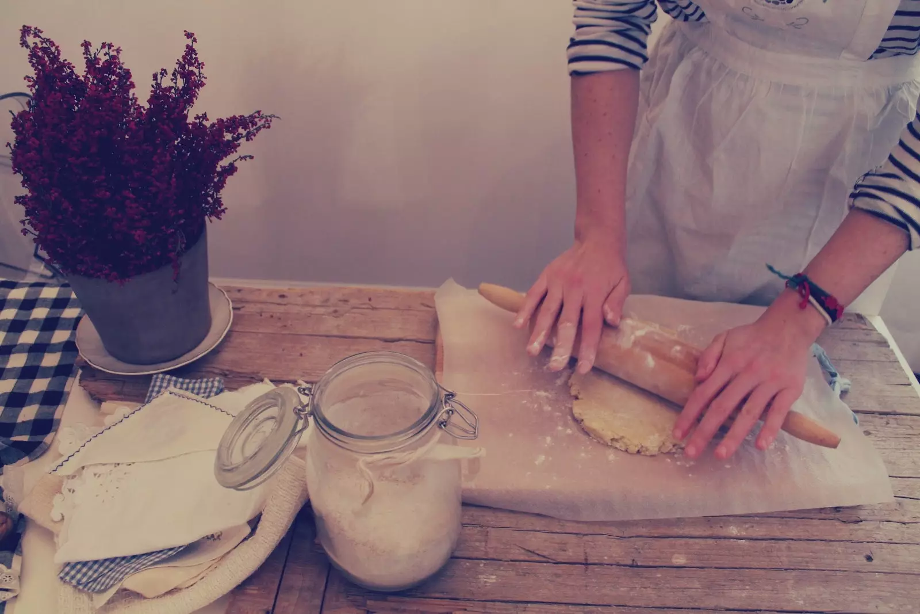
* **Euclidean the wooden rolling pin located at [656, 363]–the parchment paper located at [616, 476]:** 5.3 in
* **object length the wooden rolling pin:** 16.7 in
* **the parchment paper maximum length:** 18.4 in
